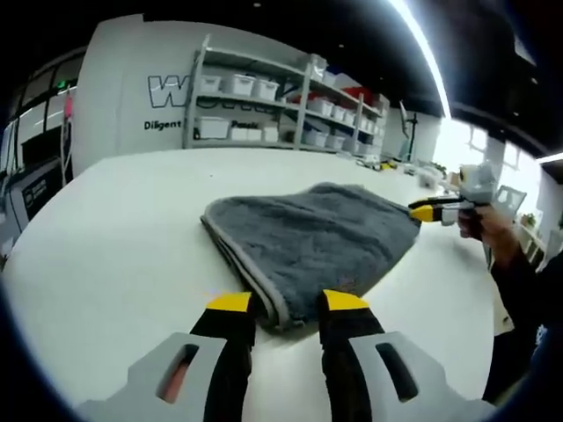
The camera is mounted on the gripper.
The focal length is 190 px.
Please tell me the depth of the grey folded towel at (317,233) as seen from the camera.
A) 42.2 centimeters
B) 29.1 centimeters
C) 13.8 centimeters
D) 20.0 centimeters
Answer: D)
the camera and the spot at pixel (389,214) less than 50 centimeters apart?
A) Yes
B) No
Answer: A)
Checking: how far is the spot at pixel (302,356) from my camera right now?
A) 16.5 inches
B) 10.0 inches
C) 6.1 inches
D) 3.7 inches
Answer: D)
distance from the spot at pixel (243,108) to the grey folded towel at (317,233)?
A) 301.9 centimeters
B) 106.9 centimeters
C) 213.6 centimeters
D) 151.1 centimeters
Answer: A)
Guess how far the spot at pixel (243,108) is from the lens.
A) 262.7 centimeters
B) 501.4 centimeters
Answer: A)
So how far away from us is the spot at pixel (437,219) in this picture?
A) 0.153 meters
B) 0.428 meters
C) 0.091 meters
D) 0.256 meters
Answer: D)
